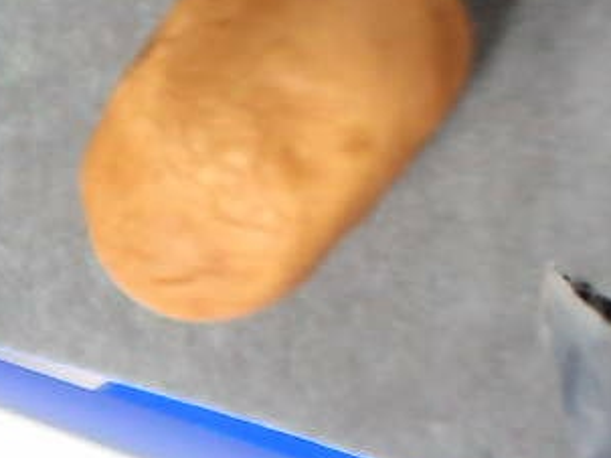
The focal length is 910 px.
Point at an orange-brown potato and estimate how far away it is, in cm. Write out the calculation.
Location: (286, 88)
Opposite edges: (155, 28), (372, 205)
Size in pixels = √((372 - 155)² + (205 - 28)²) = 280 px
Real size ≈ 5.3 cm
Depth = focal length × real size / size in pixels = 910 × 5.3 / 280 = 17.2 cm
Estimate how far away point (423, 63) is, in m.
0.165
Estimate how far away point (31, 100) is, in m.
0.259
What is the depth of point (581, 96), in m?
0.186
